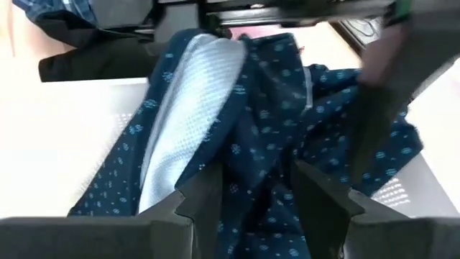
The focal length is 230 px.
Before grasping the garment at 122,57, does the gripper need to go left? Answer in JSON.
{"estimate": true}
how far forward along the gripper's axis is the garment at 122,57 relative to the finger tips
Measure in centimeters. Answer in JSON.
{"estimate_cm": 22.6}
